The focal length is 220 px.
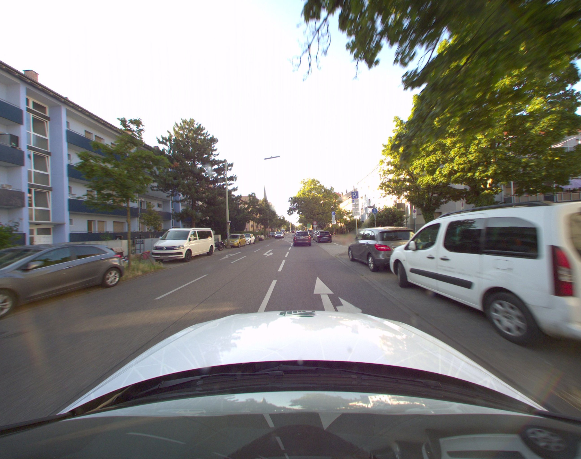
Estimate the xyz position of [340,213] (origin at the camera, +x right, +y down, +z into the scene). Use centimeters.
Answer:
(1039, -339, 4876)

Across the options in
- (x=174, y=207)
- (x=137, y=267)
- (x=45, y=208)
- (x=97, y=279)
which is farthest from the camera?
(x=174, y=207)

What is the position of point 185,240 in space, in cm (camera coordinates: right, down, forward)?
(-636, 68, 1274)

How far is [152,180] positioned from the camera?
34.8 ft

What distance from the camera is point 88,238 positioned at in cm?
1880

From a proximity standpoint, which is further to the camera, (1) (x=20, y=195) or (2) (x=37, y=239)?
(2) (x=37, y=239)

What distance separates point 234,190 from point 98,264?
75.2 feet

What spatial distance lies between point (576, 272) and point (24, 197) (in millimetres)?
24588

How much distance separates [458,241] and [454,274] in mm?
567

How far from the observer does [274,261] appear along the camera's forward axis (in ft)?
35.8

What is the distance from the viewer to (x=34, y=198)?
632 inches

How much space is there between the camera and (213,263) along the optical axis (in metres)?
11.7

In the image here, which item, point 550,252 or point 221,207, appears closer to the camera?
point 550,252

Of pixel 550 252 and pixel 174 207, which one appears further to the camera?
pixel 174 207

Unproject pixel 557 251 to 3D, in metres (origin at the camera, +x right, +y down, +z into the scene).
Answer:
(2.94, 0.25, 2.43)

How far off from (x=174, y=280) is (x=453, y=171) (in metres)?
18.6

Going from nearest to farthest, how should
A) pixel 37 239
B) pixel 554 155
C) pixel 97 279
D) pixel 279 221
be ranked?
1. pixel 97 279
2. pixel 554 155
3. pixel 37 239
4. pixel 279 221

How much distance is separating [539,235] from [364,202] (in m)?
46.8

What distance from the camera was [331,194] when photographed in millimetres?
45315

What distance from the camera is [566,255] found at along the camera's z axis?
2.42 meters

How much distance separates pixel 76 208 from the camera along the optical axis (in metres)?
17.9

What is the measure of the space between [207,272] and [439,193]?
2319cm

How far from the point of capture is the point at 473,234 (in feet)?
11.0
